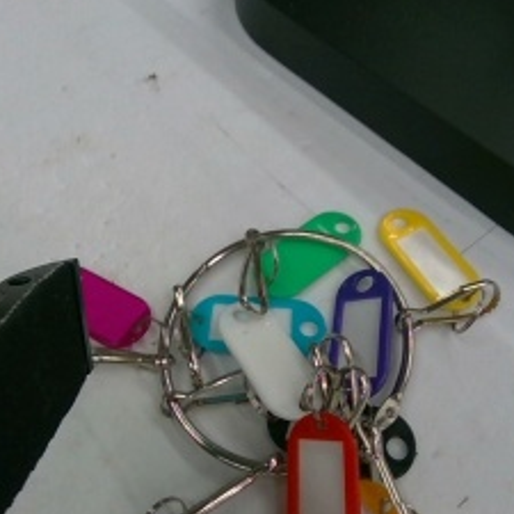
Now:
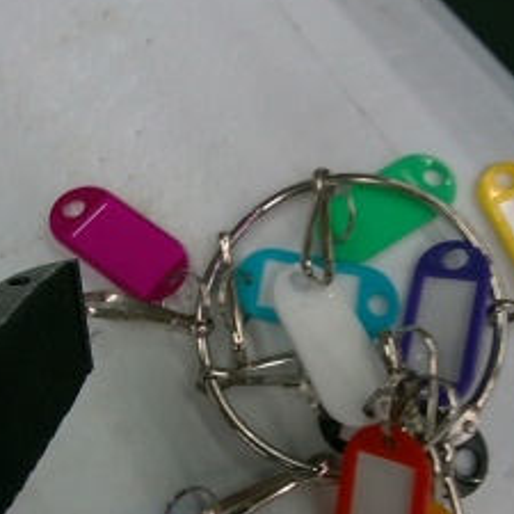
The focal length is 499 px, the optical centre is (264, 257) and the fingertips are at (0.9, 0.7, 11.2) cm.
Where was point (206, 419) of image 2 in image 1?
[172, 439]
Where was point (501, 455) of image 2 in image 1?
[427, 439]
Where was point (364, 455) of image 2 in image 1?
[303, 442]
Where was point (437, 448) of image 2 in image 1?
[363, 429]
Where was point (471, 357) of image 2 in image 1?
[385, 357]
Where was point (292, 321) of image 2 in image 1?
[237, 345]
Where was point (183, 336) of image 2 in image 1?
[150, 374]
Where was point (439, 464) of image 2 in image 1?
[367, 442]
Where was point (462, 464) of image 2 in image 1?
[395, 451]
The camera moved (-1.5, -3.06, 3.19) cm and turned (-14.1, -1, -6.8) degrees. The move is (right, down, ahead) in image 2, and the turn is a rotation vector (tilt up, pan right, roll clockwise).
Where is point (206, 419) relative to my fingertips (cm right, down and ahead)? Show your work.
Match in image 1: (172, 439)
Lens distortion: small
With the camera's turn undone = (172, 439) rotated by (14.1, 1, 6.8) degrees = (173, 298)
Shift in y = 298 − 419 = -121 px
Pixels from centre = 298 − 257 = 41 px
Depth = (focal length × move down − pixels from centre × move ahead) / shift = (499 × (-3.06) − 41 × 3.19) / (-121) = (-1526.94 − 130.79) / (-121) = -1657.73 / (-121) = 13.7 cm
Right of the camera = (x − centre x) × depth / focal length = (206 − 264) × 13.7 / 499 = -1.6 cm
Down from the camera = (y − centre y) × depth / focal length = (419 − 257) × 13.7 / 499 = 4.4 cm
Offset = (right, down, depth) − fingertips = (-1.6, 4.4, 13.7) − (0.9, 0.7, 11.2) = (-2.5, 3.7, 2.5) cm
Between the fingers? no
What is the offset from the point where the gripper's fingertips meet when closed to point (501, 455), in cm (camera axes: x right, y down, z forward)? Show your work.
Match in image 1: (427, 439)
Lens distortion: small
With the camera's turn undone = (427, 439) rotated by (14.1, 1, 6.8) degrees = (412, 327)
Shift in y = 327 − 455 = -128 px
Pixels from centre = 327 − 257 = 70 px
Depth = (focal length × move down − pixels from centre × move ahead) / shift = (499 × (-3.06) − 70 × 3.19) / (-128) = (-1526.94 − 223.3) / (-128) = -1750.24 / (-128) = 13.7 cm
Right of the camera = (x − centre x) × depth / focal length = (501 − 264) × 13.7 / 499 = 6.5 cm
Down from the camera = (y − centre y) × depth / focal length = (455 − 257) × 13.7 / 499 = 5.4 cm
Offset = (right, down, depth) − fingertips = (6.5, 5.4, 13.7) − (0.9, 0.7, 11.2) = (5.6, 4.7, 2.5) cm
Between the fingers? no
